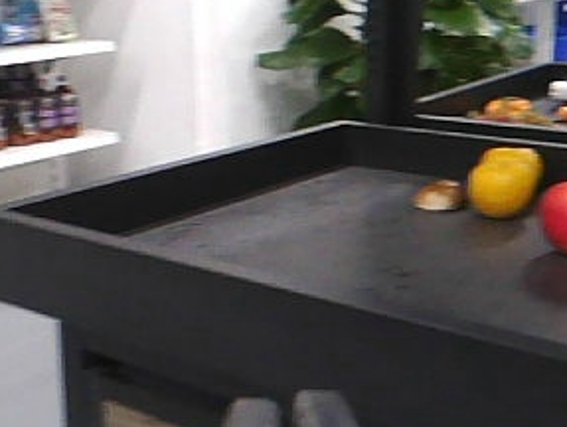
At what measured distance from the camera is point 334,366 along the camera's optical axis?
0.819 metres

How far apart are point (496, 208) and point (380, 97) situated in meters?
0.365

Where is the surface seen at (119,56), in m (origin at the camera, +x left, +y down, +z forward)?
(0.572, -0.544, 3.391)

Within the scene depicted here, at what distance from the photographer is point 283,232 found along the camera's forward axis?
123.8 centimetres

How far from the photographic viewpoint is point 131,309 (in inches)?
37.90

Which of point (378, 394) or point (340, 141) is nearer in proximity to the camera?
point (378, 394)

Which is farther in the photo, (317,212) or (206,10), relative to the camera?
(206,10)

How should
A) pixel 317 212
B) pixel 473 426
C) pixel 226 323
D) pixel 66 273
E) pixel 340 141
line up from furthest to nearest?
pixel 340 141 > pixel 317 212 > pixel 66 273 > pixel 226 323 > pixel 473 426

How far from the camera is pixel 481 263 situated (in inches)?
43.46

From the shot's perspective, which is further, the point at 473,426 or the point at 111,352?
the point at 111,352

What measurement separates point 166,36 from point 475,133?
186.6cm

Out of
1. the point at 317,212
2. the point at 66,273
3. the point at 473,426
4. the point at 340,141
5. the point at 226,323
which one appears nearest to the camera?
the point at 473,426

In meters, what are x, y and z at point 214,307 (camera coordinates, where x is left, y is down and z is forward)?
(0.064, 0.086, 0.890)

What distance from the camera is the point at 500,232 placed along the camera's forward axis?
4.029ft

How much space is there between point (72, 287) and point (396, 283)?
0.339 metres

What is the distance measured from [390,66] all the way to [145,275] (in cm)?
78.1

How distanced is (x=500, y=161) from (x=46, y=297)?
24.86 inches

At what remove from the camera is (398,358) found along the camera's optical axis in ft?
2.546

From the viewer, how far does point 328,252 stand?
115.1cm

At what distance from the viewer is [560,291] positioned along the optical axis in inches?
39.85

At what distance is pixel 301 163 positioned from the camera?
151.7 centimetres

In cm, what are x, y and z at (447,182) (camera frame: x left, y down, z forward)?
(-23.0, -4.3, 137.8)

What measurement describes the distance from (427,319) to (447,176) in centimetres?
77.8
